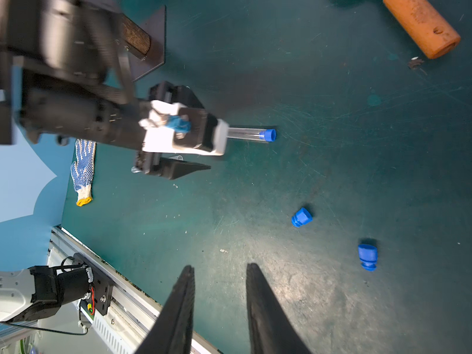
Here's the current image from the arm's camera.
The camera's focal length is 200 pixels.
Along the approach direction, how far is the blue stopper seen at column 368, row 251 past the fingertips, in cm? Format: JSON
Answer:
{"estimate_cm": 7.9}
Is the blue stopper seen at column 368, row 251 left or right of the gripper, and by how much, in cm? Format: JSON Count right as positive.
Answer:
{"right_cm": 14.9}
